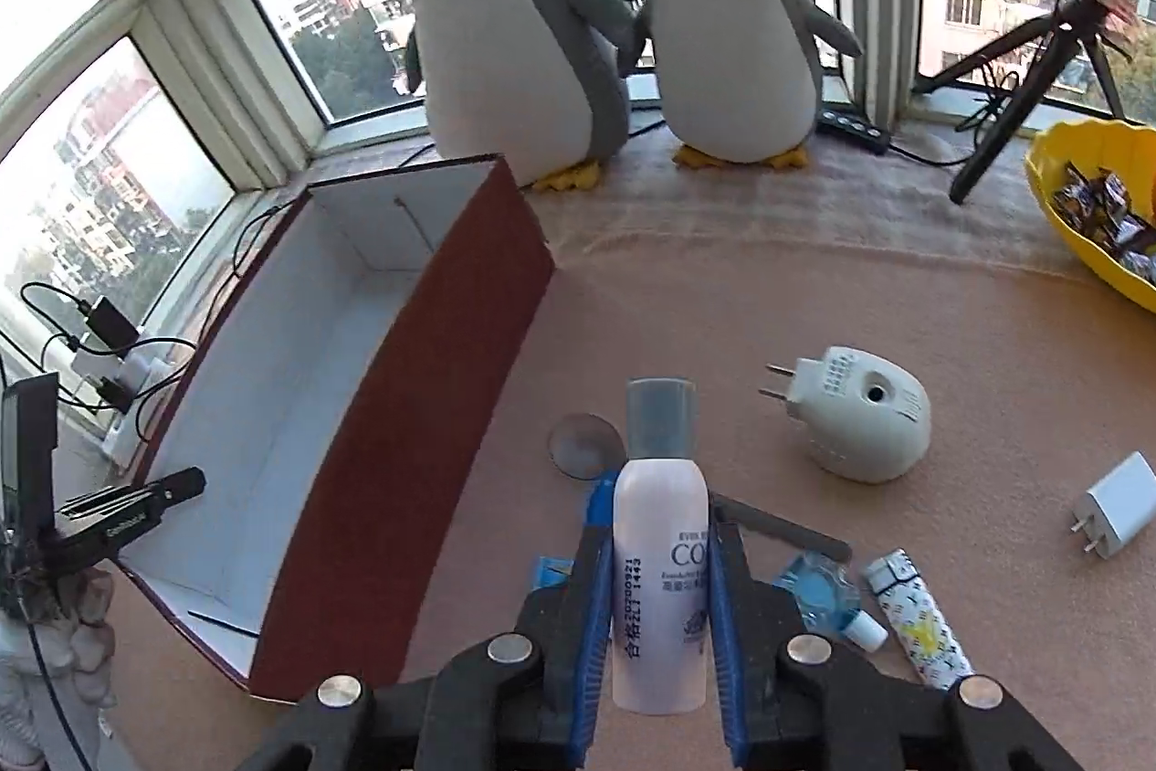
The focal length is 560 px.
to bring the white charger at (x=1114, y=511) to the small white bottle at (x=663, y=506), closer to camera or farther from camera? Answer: closer
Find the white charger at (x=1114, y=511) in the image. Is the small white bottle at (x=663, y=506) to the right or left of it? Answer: left
